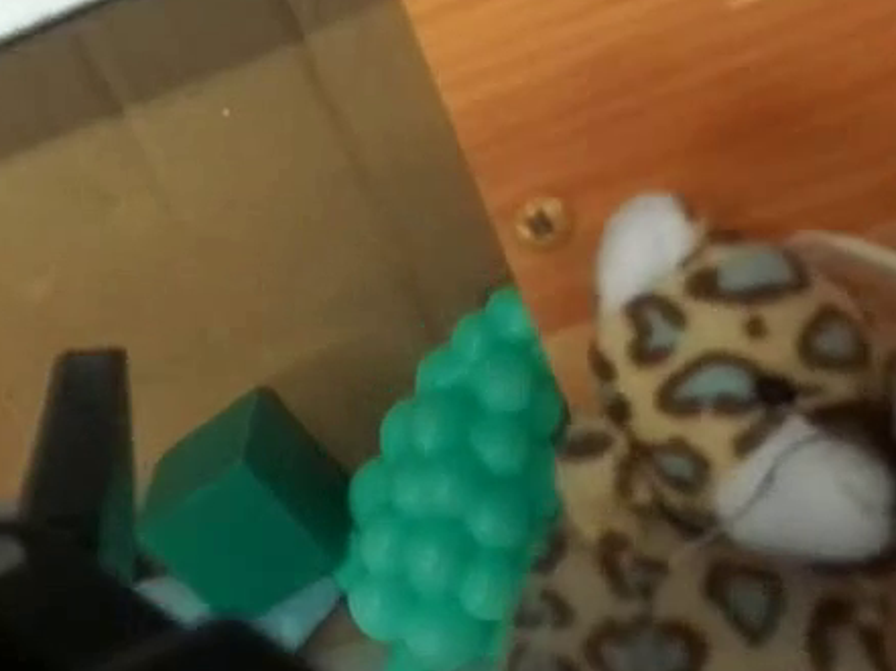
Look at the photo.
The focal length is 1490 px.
the green block at column 244, row 513 breadth: 0.038 m.
the tiger plush toy at column 706, row 619 camera distance: 0.161 m.
